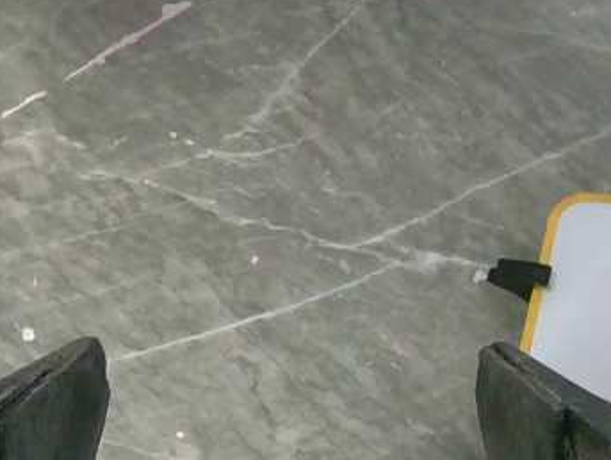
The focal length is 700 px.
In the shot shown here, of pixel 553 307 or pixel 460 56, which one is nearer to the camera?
pixel 553 307

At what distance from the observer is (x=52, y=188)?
40.9 centimetres

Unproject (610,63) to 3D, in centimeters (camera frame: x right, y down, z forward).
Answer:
(22.4, -12.2, 51.7)

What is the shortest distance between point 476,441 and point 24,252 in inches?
10.96

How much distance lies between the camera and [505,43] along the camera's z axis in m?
0.506

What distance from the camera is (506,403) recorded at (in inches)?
5.06

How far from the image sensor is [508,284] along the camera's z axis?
42.5 centimetres

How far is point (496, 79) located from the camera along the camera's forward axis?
49.3 centimetres

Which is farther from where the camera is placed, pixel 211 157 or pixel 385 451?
pixel 211 157

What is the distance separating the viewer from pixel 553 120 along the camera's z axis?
489mm

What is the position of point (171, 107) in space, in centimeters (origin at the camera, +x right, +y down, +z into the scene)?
(-8.3, -7.5, 44.1)

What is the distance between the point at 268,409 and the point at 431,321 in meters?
0.112

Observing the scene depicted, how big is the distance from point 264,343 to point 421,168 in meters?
0.155

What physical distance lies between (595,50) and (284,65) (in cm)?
23.5

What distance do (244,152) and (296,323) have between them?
0.112 metres

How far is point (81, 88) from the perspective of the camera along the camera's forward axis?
435 mm

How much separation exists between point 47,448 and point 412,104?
39.6cm

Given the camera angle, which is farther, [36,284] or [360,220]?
[360,220]

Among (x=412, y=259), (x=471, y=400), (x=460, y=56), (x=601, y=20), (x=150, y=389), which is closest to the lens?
(x=150, y=389)

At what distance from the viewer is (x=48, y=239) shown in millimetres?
397

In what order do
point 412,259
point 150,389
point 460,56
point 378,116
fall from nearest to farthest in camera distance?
1. point 150,389
2. point 412,259
3. point 378,116
4. point 460,56

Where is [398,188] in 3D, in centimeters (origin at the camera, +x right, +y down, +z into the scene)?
(5.9, -2.6, 44.8)

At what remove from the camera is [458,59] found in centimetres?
49.3
